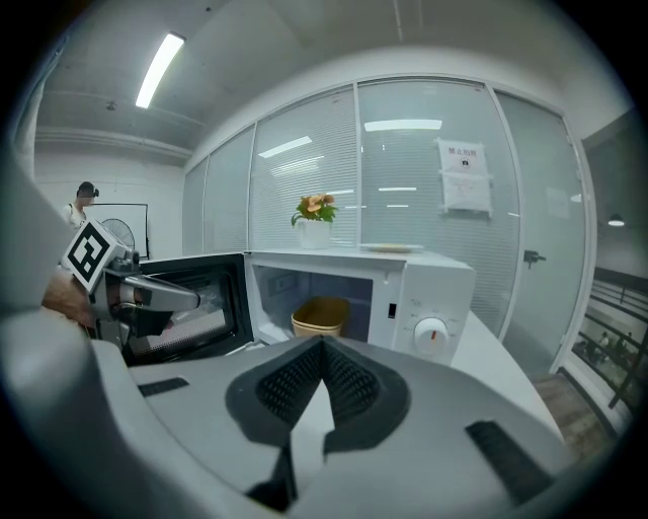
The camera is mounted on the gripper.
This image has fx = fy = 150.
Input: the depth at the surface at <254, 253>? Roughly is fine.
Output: 0.33 metres.
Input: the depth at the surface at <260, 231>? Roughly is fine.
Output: 1.34 metres.
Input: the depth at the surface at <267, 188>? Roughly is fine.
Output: 1.27 metres.
